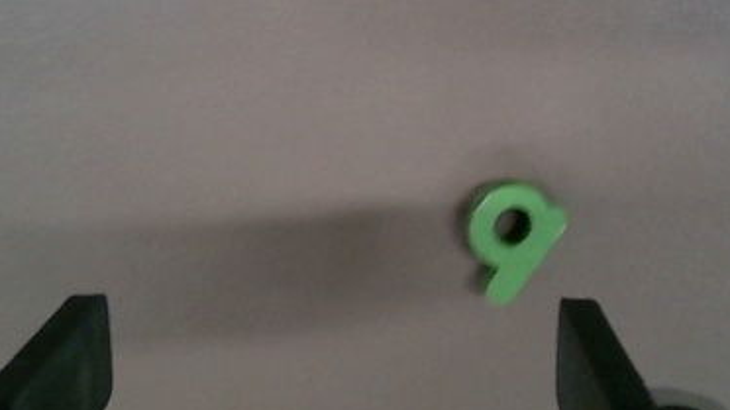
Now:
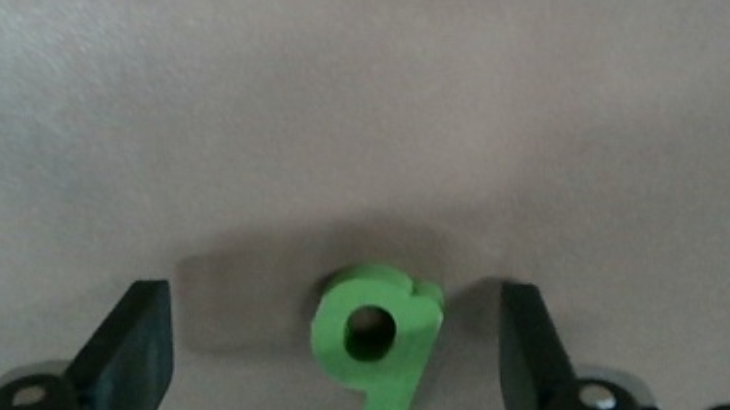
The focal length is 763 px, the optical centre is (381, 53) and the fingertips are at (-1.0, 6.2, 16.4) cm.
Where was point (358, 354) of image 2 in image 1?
[500, 238]
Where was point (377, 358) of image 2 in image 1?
[513, 244]
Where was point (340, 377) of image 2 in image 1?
[482, 252]
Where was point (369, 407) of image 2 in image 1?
[497, 278]
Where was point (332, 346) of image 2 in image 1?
[484, 228]
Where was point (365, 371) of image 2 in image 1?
[501, 252]
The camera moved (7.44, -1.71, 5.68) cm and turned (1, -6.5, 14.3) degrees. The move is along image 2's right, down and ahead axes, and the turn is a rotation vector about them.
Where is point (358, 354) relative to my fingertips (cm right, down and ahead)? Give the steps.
Same point in image 1: (500, 238)
Lens distortion: small
With the camera's turn undone = (500, 238) rotated by (-1, 6.5, -14.3) degrees = (636, 210)
Shift in x = 636 - 358 = 278 px
Pixels from centre = 636 - 381 = 255 px
Depth = (focal length · move right - pixels from centre · move ahead) / shift = (763 · 7.44 - 255 · 5.68) / 278 = (5676.72 - 1448.4) / 278 = 4228.32 / 278 = 15.2 cm
Right of the camera = (x - centre x) · depth / focal length = (358 - 381) · 15.2 / 763 = -0.5 cm
Down from the camera = (y - centre y) · depth / focal length = (354 - 53) · 15.2 / 763 = 6.0 cm
From the fingertips = (right, down, depth) - fingertips = (-0.5, 6.0, 15.2) - (-1.0, 6.2, 16.4) = (0.5, -0.2, -1.2) cm
Between the fingers? yes
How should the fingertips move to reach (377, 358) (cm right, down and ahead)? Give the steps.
Same point in image 1: (513, 244)
Lens distortion: small
With the camera's turn undone = (513, 244) rotated by (-1, 6.5, -14.3) degrees = (651, 213)
Shift in x = 651 - 377 = 274 px
Pixels from centre = 651 - 381 = 270 px
Depth = (focal length · move right - pixels from centre · move ahead) / shift = (763 · 7.44 - 270 · 5.68) / 274 = (5676.72 - 1533.6) / 274 = 4143.12 / 274 = 15.1 cm
Right of the camera = (x - centre x) · depth / focal length = (377 - 381) · 15.1 / 763 = -0.1 cm
Down from the camera = (y - centre y) · depth / focal length = (358 - 53) · 15.1 / 763 = 6.0 cm
From the fingertips = (right, down, depth) - fingertips = (-0.1, 6.0, 15.1) - (-1.0, 6.2, 16.4) = (0.9, -0.2, -1.3) cm
Between the fingers? yes
